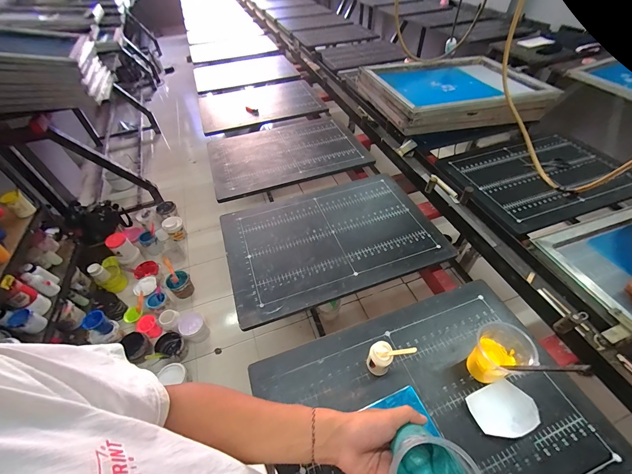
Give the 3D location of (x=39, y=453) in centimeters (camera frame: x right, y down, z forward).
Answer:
(-17.0, 13.3, 17.0)

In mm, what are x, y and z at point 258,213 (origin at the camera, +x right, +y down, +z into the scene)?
(-183, -73, 876)

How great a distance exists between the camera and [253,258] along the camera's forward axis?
765 mm

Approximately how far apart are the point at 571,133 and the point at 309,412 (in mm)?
2328

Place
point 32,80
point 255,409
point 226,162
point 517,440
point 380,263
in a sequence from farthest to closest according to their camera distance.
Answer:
point 32,80 → point 226,162 → point 380,263 → point 517,440 → point 255,409

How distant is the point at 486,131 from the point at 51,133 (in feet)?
7.500

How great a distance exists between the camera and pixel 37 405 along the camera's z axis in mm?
187

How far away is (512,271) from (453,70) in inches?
39.04

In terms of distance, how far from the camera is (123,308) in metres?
1.454

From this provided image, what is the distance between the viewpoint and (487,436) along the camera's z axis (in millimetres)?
480

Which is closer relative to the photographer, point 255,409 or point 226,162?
point 255,409

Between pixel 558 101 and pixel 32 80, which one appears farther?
pixel 558 101

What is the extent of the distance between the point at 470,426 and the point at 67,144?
230.0 centimetres

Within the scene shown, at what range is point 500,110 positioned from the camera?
40.01 inches

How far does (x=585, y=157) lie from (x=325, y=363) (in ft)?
3.742

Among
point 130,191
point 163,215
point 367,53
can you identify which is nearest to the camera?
point 367,53

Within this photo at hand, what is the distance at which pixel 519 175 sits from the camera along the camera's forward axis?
3.023 feet

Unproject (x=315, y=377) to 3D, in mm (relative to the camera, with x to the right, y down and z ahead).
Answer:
(-2, 286, 562)

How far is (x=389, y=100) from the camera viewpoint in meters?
1.007

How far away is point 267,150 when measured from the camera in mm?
1083

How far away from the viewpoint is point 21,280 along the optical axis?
1154mm

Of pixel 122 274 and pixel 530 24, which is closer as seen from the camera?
pixel 122 274

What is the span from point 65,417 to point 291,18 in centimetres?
267.9
